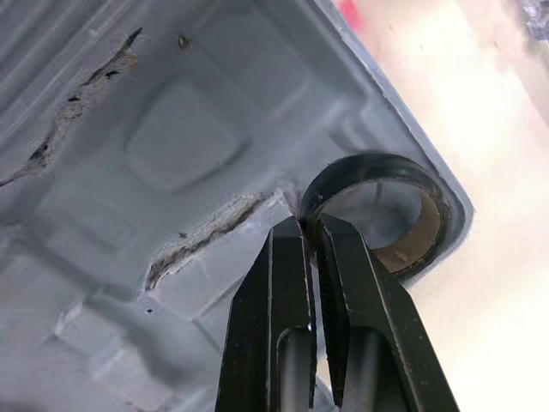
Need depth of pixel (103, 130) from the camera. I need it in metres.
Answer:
0.095 metres
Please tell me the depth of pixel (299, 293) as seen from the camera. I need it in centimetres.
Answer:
6.4 centimetres
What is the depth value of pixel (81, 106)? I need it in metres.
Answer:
0.087 metres
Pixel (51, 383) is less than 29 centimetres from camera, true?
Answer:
Yes
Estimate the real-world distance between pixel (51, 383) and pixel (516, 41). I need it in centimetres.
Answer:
20.1 centimetres
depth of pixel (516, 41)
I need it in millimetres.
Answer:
108 millimetres
